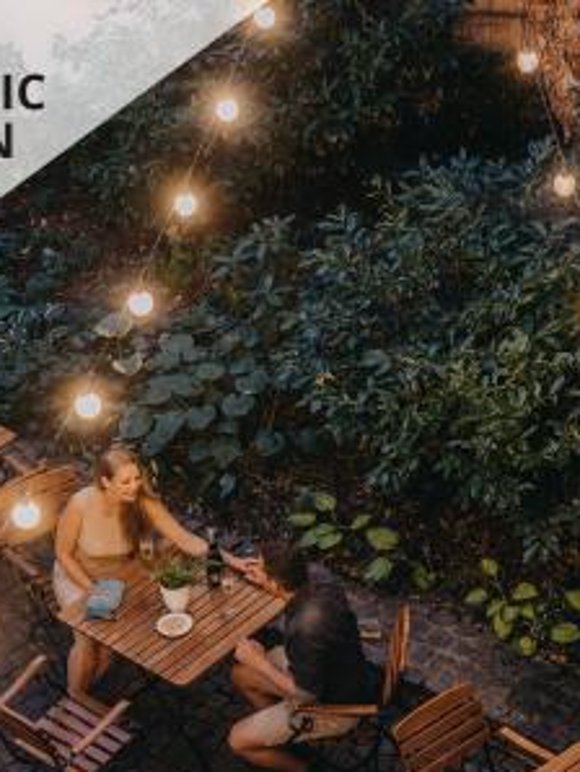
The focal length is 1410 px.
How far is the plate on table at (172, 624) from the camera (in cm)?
693.0
